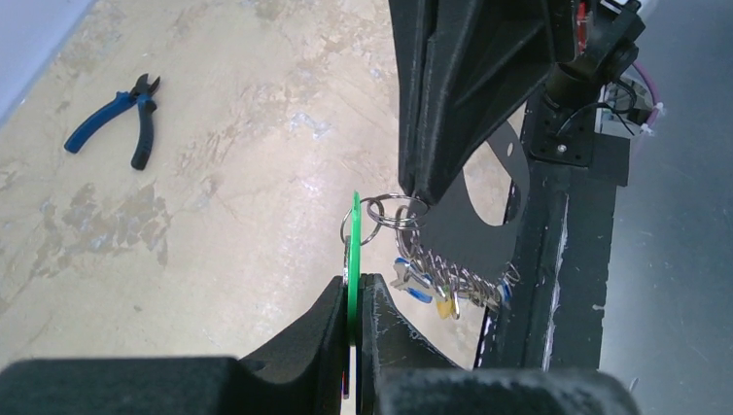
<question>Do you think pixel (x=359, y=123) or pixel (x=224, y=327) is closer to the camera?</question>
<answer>pixel (x=224, y=327)</answer>
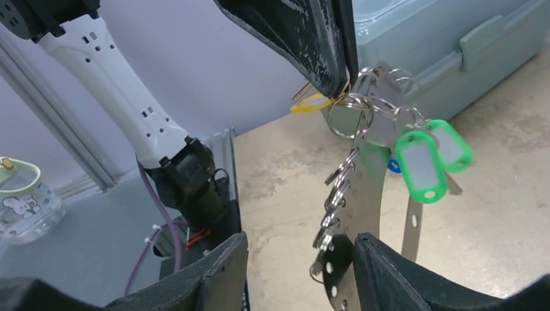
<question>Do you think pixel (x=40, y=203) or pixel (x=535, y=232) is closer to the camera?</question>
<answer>pixel (x=535, y=232)</answer>
